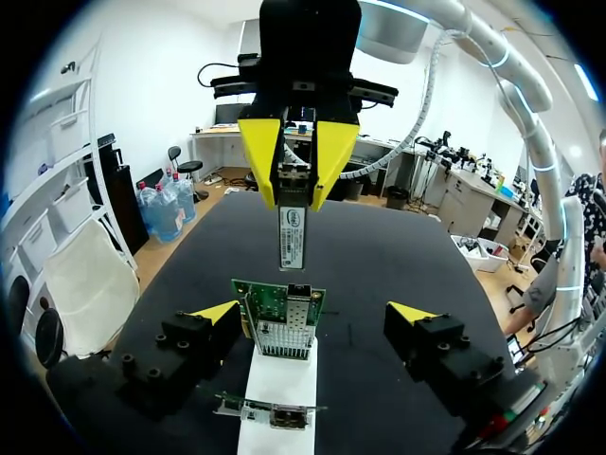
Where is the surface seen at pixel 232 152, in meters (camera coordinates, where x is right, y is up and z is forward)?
(-1.289, 1.290, 2.865)

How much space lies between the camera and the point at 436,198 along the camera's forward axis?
204.0 centimetres

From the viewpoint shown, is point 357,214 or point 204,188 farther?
point 204,188

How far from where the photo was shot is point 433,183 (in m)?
2.091

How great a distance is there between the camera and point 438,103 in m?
1.968

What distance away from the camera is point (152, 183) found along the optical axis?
5.343 feet

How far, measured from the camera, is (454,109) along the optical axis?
1915 mm

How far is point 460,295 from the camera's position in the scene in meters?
0.313

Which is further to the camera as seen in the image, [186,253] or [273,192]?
[186,253]

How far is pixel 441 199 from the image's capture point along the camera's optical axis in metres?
1.877

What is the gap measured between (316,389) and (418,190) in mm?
2725

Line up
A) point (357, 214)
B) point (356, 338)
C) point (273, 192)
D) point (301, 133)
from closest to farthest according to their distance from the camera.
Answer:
point (273, 192) < point (356, 338) < point (357, 214) < point (301, 133)

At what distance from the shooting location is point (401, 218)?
1.802 ft

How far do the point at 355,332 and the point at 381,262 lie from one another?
6.77 inches

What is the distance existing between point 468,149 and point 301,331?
7.347ft

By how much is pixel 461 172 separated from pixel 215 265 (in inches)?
94.85

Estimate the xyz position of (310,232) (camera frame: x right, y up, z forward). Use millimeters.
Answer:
(-4, -2, 444)

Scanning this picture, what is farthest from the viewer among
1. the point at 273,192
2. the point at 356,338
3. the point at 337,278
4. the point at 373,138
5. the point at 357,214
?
the point at 373,138

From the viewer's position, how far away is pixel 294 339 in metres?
0.161

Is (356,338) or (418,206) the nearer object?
(356,338)

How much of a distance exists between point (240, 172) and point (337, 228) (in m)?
2.819

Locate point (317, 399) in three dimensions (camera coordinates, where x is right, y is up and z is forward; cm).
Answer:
(0.6, -19.4, 17.1)

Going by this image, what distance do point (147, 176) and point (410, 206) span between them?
317.8 cm
